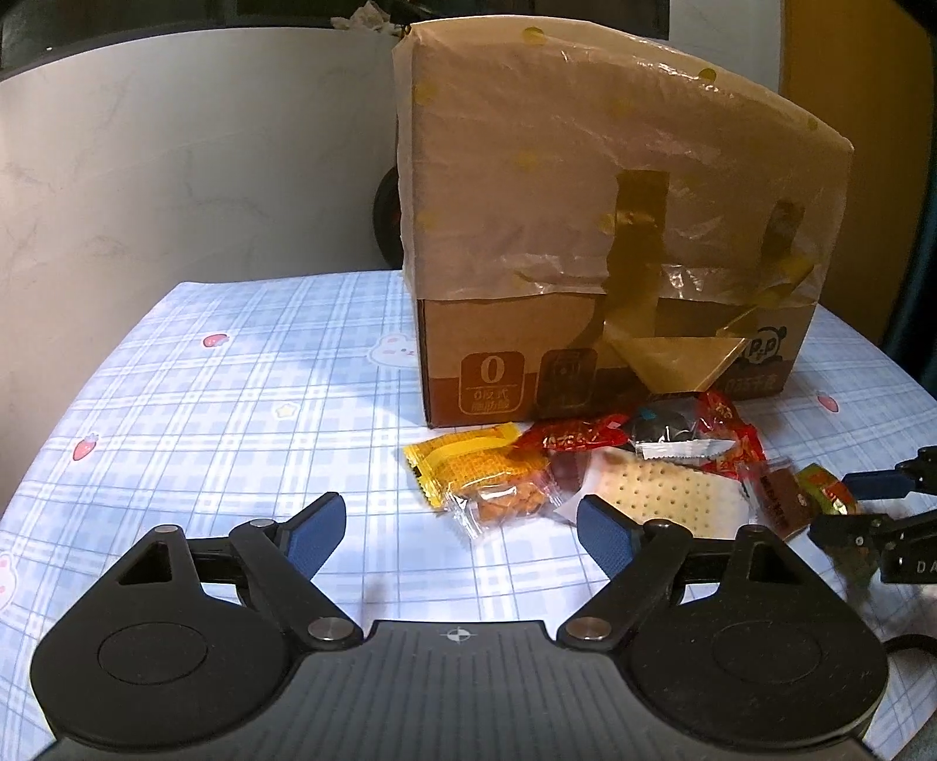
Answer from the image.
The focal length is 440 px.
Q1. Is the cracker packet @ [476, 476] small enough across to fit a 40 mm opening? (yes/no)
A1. No.

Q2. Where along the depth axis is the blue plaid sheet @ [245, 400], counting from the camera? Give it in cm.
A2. 27.8 cm.

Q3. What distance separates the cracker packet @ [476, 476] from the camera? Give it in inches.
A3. 8.3 in.

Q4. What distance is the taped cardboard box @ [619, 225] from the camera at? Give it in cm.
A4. 18.3 cm.

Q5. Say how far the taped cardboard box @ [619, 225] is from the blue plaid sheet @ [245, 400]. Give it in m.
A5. 0.259 m.

